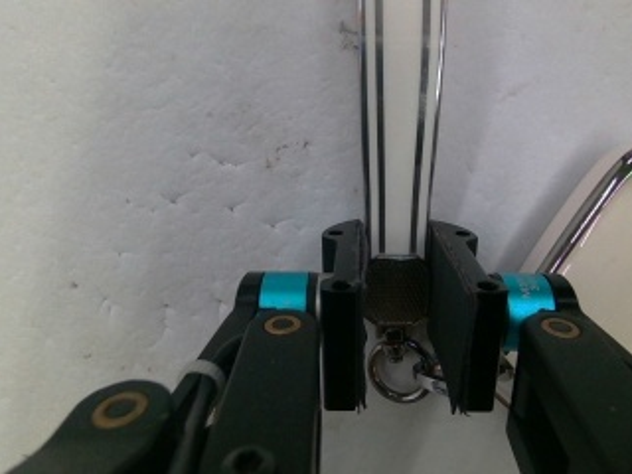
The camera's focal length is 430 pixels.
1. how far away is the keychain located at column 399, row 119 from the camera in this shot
~83mm
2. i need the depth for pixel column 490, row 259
~102mm
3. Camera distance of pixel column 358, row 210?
~102mm
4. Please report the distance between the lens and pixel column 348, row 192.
~103mm
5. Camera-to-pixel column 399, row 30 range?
~80mm
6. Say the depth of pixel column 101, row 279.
~113mm
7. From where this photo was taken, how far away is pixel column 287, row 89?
~101mm
